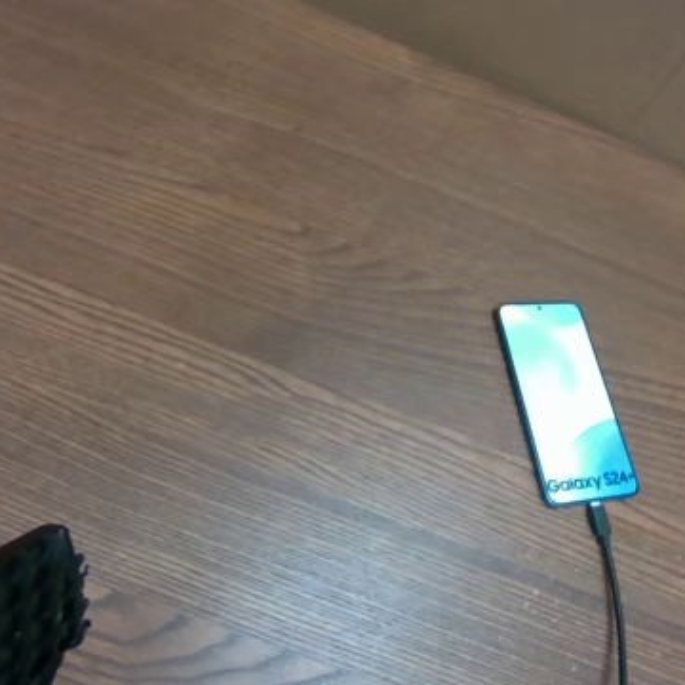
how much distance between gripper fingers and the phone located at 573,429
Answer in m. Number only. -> 0.383
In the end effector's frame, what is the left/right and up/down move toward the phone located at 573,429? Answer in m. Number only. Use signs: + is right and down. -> 0.142, 0.182
